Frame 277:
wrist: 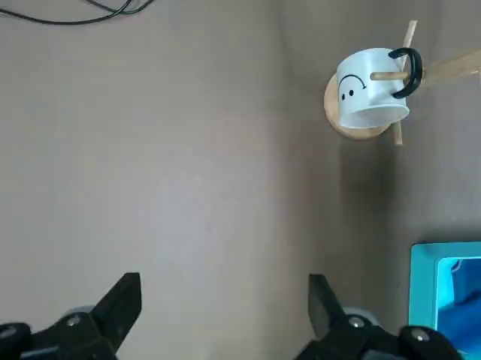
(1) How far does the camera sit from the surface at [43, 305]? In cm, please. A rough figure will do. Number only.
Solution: 64
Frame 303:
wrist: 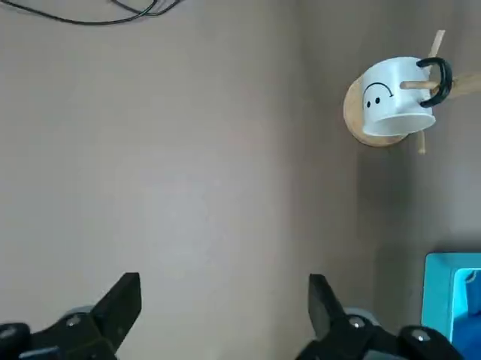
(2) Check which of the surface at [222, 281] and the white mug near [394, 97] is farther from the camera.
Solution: surface at [222, 281]
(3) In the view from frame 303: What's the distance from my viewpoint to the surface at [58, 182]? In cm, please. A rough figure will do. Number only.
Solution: 61
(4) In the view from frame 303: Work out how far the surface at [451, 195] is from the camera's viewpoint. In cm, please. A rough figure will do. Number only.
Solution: 61
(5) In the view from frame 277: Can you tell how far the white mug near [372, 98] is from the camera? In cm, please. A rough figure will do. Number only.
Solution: 38
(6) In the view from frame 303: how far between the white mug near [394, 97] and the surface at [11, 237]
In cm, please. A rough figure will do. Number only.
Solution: 78
